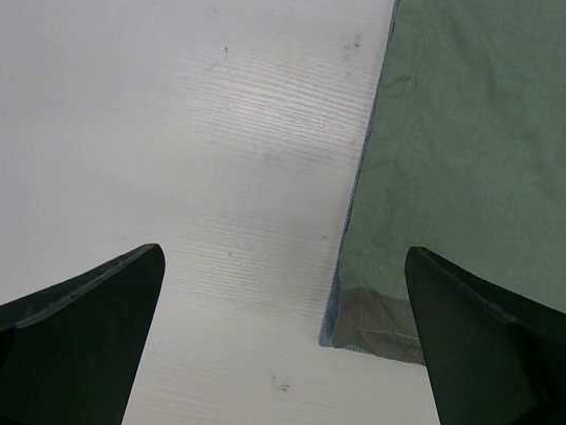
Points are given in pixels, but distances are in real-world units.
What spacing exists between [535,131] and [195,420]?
35.2cm

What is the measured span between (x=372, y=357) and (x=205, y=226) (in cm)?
16.9

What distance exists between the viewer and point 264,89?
0.985ft

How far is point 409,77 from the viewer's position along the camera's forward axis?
291 millimetres

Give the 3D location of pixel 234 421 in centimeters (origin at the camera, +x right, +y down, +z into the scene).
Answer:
(-4.0, 17.3, 34.3)

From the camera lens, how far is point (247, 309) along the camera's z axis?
327 mm

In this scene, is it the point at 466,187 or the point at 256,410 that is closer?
the point at 466,187

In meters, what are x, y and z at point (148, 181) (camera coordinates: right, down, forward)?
(-0.102, -0.024, 0.315)

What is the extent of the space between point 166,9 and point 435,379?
29.4 centimetres

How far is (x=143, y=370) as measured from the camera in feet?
1.114

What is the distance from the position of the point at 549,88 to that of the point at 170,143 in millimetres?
282

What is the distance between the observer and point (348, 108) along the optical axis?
300 millimetres

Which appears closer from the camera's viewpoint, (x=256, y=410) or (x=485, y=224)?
(x=485, y=224)

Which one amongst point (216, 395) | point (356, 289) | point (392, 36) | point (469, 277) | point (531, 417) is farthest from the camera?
point (216, 395)

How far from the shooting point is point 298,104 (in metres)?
0.301

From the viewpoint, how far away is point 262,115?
0.303 m

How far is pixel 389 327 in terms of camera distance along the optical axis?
1.044ft

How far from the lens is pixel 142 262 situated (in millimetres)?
132

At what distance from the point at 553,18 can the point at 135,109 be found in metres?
0.311

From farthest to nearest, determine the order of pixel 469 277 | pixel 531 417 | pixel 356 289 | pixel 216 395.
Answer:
1. pixel 216 395
2. pixel 356 289
3. pixel 469 277
4. pixel 531 417

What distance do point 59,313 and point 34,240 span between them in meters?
0.282

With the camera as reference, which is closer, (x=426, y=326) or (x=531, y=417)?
(x=531, y=417)

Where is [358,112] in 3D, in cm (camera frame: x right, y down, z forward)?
(5.6, -7.4, 30.0)
